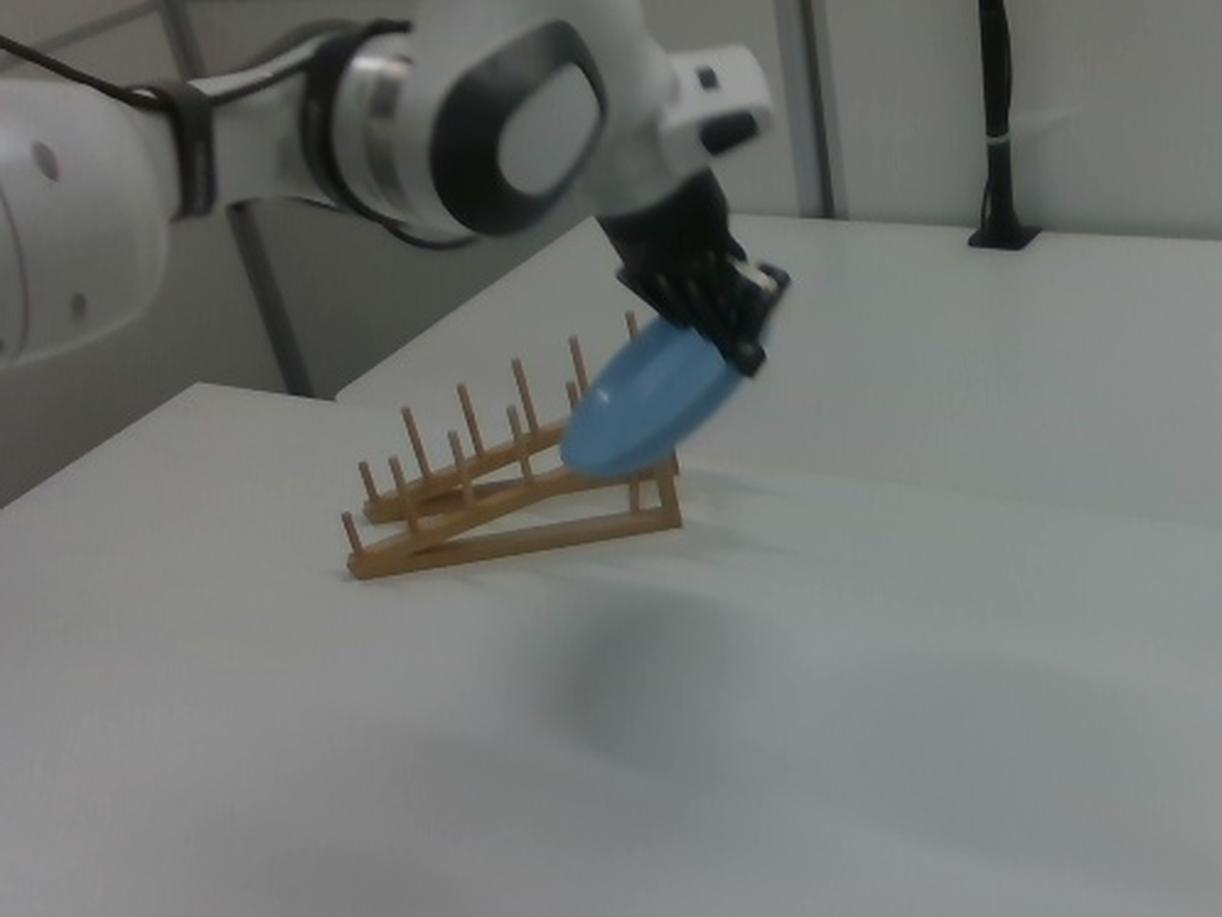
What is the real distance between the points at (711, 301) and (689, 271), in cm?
2.3
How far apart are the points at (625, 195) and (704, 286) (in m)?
0.10
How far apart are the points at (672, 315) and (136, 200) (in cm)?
43.9
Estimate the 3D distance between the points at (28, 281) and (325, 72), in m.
0.25
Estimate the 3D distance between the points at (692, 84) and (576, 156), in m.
0.11
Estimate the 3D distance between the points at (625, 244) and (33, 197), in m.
0.38
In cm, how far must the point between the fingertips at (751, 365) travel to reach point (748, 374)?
1.5
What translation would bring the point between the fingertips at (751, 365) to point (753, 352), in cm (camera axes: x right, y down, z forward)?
0.2, -0.5, -2.6
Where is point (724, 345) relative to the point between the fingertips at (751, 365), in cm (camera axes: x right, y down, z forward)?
-1.7, -1.0, -2.6
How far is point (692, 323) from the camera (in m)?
0.98
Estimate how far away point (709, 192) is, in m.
0.87
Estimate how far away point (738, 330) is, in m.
0.96
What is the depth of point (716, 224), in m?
0.88
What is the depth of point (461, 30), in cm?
71.7
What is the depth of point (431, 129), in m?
0.71
